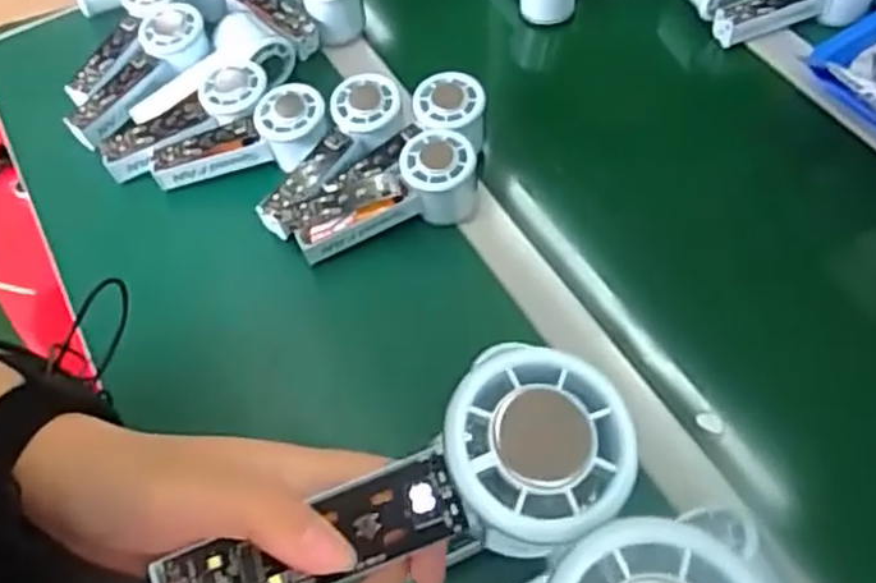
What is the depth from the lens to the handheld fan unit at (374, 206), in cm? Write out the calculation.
Opposite edges: (295, 228), (477, 176)
Actual size across the view: about 15.1 cm
Apparent size = sqrt((477 - 295)^2 + (228 - 176)^2) = 189 px
Focal length: about 820 px
Distance from the camera = focal length * actual size / apparent size = 820 * 15.1 / 189 = 65.5 cm
